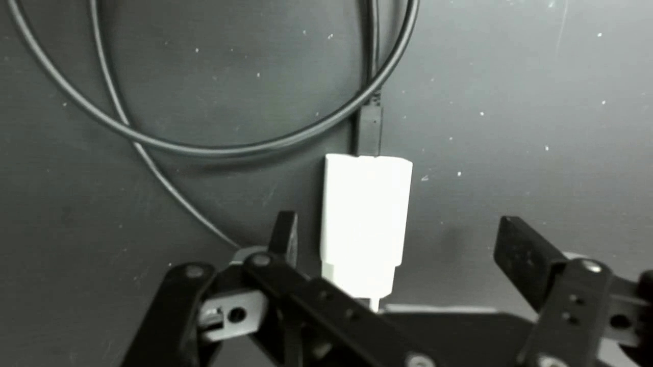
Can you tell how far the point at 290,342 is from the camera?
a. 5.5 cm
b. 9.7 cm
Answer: b
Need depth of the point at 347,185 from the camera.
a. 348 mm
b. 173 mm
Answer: b
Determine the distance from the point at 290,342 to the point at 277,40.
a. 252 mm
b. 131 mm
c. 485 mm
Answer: b
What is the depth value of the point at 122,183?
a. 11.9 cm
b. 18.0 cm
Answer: b
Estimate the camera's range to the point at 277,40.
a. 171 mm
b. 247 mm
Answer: a
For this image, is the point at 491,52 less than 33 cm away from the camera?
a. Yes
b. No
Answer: a
